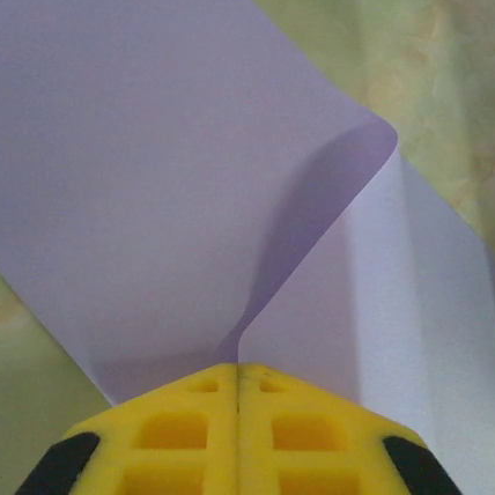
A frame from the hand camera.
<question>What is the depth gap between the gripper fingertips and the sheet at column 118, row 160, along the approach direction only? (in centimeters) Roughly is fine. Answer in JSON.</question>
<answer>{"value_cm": 3}</answer>
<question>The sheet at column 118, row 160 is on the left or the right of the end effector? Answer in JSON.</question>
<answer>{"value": "left"}</answer>
